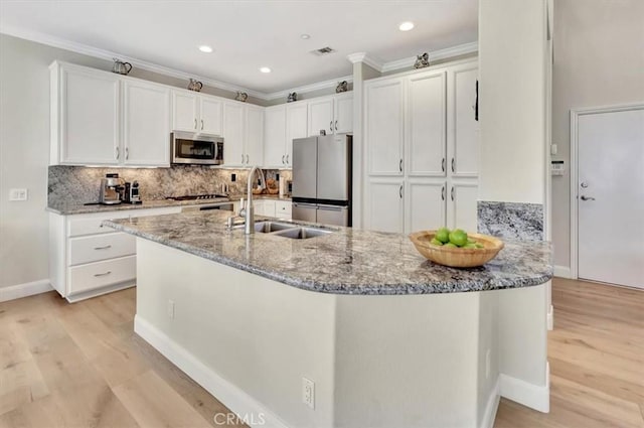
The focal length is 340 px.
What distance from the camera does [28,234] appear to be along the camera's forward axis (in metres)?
3.50

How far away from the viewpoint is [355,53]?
393 cm

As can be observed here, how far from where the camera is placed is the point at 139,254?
256 centimetres

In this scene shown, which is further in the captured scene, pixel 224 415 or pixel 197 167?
pixel 197 167

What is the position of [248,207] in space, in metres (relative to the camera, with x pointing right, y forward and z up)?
(-0.45, 2.06, 0.04)

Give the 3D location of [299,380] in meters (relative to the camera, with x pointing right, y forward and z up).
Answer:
(-0.10, 1.46, -0.71)

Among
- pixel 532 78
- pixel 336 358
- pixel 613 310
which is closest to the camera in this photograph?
pixel 336 358

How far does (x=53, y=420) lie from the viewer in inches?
68.1

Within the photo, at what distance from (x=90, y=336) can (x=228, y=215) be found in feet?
4.55

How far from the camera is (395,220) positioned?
3.92 m

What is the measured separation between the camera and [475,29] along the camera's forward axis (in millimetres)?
3354

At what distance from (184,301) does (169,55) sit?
3.15 meters

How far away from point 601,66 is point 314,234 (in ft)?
12.8

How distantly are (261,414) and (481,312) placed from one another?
1.12 m

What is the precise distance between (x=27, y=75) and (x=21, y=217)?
1411mm

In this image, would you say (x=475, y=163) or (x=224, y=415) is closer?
(x=224, y=415)

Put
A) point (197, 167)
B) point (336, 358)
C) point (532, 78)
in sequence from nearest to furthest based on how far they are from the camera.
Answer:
point (336, 358)
point (532, 78)
point (197, 167)

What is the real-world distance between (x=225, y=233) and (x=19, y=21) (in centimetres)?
312

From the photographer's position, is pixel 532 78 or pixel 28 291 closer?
pixel 532 78

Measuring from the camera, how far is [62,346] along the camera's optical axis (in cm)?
247

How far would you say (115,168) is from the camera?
162 inches

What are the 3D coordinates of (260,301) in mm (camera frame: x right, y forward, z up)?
(-294, 1626, -416)

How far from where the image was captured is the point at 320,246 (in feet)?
5.57
